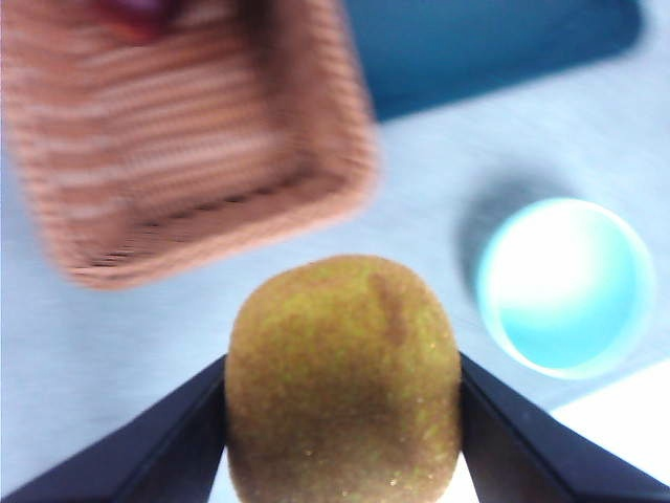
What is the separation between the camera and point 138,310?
1.092 feet

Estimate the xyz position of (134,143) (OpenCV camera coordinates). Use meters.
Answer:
(-0.141, -0.074, 0.323)

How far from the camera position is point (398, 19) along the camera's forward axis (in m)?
0.360

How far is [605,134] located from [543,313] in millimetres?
157

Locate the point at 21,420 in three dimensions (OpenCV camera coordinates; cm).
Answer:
(-21.6, 11.4, 32.0)

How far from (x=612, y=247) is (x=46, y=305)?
15.70 inches

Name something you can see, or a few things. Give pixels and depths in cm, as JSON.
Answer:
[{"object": "golden oval fruit", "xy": [344, 383], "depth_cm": 9.0}]

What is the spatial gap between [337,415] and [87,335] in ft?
0.972

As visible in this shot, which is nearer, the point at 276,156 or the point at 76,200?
the point at 76,200

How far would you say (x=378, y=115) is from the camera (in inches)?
14.07

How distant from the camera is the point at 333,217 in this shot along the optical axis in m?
0.293

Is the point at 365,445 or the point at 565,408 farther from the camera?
the point at 565,408

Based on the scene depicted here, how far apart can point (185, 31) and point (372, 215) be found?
18.2 cm

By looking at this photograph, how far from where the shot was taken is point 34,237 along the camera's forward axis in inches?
12.64

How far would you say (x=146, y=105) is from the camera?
324 mm

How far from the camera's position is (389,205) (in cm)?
36.3

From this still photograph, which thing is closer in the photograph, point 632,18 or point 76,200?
point 76,200

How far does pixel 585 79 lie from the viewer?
390 mm
